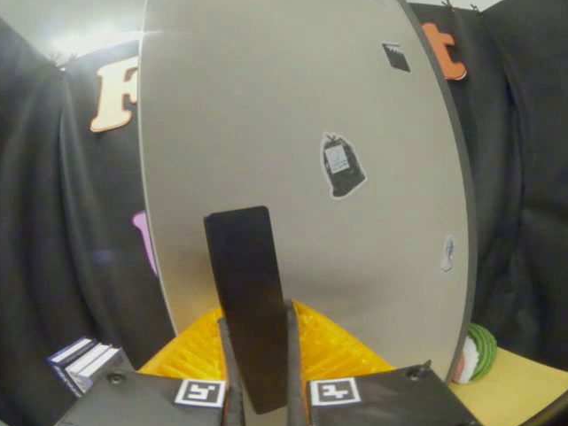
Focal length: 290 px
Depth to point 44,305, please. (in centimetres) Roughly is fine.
That's 57 centimetres.
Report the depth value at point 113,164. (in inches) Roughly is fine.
It's roughly 29 inches from the lens.
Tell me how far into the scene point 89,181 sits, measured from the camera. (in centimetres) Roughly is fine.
It's roughly 75 centimetres from the lens.
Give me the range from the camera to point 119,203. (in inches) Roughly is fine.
It's roughly 29 inches from the lens.
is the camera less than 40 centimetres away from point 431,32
no
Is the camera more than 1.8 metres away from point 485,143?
no
